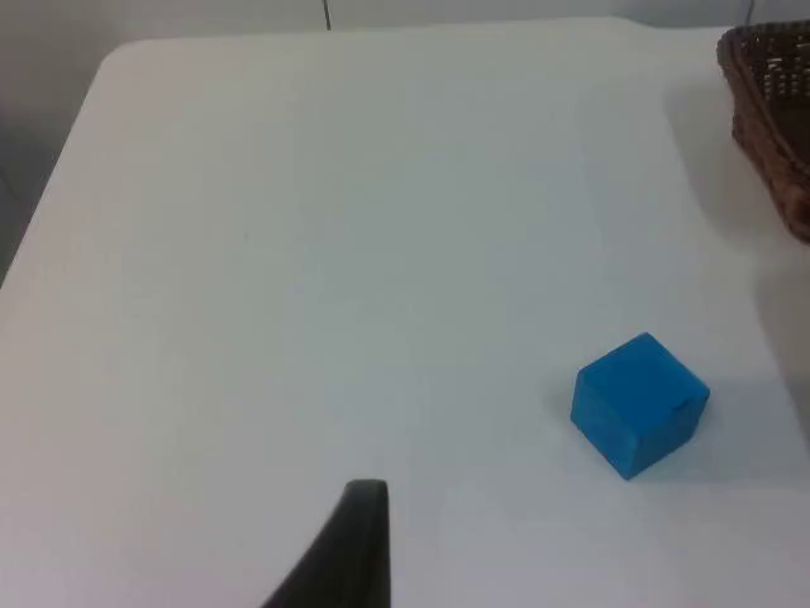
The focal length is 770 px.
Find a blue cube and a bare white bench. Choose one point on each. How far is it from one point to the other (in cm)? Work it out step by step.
Blue cube: pixel (639, 403), depth ≈ 40.2 cm
Bare white bench: pixel (317, 253), depth ≈ 55.4 cm
Gap across the image ≈ 20.6 cm
Depth gap = 55.4 - 40.2 = 15.2 cm
Total distance = √(gap across the image² + depth gap²) = √(20.6² + 15.2²) = 25.6 cm
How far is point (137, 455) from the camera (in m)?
0.453
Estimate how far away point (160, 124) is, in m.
0.663
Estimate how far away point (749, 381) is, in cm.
46.5
